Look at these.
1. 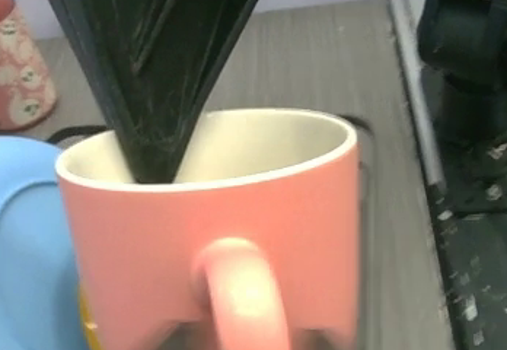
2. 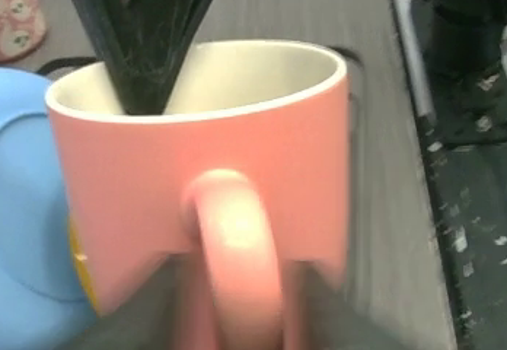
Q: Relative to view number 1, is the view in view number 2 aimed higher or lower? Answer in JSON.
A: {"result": "lower"}
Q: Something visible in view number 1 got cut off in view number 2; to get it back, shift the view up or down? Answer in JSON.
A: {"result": "up"}
